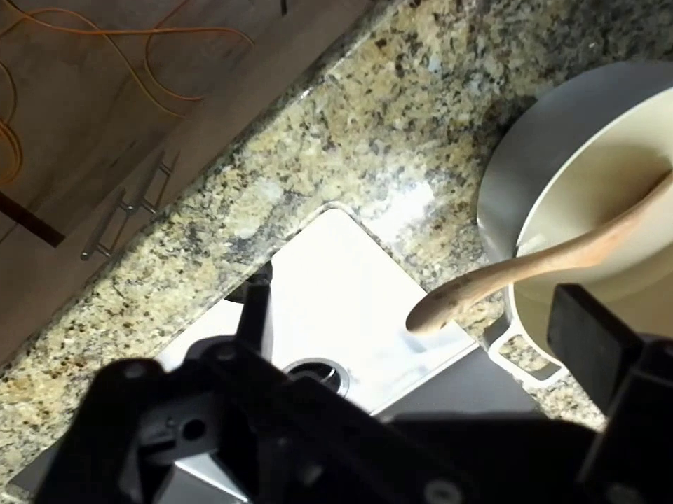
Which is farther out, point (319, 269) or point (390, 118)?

point (319, 269)

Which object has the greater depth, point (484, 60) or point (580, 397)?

point (580, 397)

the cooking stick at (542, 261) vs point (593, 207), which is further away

point (593, 207)

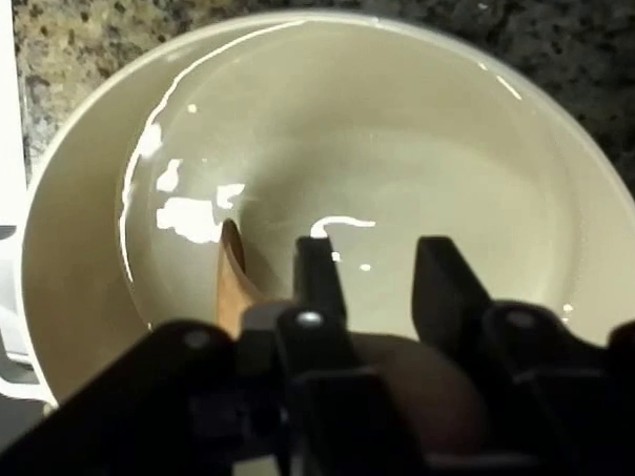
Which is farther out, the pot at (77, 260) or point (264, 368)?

the pot at (77, 260)

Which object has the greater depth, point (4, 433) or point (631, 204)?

point (4, 433)

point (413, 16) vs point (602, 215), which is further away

point (413, 16)

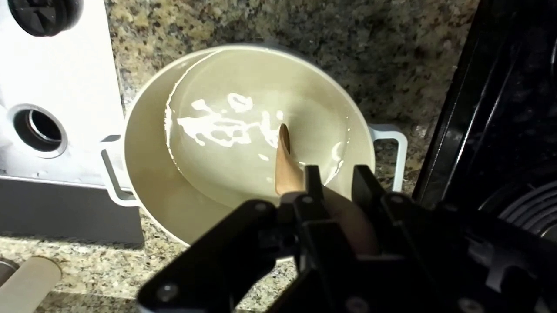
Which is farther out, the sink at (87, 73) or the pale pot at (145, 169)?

the sink

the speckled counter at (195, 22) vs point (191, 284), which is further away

the speckled counter at (195, 22)

